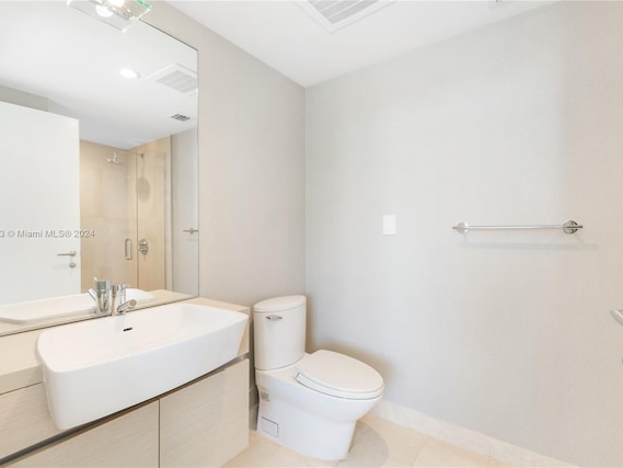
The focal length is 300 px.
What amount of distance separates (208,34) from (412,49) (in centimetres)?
116

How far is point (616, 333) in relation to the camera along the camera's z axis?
1.31 m

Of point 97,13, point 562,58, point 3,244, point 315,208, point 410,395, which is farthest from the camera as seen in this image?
point 315,208

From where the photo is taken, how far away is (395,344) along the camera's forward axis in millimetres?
1844

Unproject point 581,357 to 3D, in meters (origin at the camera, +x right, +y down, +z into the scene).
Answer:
(1.22, 0.56, 1.37)

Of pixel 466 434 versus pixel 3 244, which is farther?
pixel 466 434

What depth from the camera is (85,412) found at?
2.38 ft

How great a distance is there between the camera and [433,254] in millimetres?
1718

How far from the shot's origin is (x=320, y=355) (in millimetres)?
1763

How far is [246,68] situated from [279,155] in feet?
1.77

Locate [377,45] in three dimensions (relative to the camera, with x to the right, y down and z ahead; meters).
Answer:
(0.37, -1.08, 1.71)

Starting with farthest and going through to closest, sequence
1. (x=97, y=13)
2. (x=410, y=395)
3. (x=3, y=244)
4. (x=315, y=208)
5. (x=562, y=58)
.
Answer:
(x=315, y=208) → (x=410, y=395) → (x=562, y=58) → (x=97, y=13) → (x=3, y=244)

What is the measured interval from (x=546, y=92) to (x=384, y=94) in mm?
809

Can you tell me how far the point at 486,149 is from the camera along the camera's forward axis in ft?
5.13

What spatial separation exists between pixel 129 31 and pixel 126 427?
1535 mm

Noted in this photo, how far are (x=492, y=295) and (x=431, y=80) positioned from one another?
1.23 metres

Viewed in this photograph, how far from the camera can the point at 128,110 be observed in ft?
4.38

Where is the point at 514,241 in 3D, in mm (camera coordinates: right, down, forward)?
(1008, 38, 1508)

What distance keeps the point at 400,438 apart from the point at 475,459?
372mm

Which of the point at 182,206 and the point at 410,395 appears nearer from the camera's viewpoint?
the point at 182,206

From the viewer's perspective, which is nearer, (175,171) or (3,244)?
(3,244)

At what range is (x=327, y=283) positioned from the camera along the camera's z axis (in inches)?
83.3

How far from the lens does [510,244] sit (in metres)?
1.52
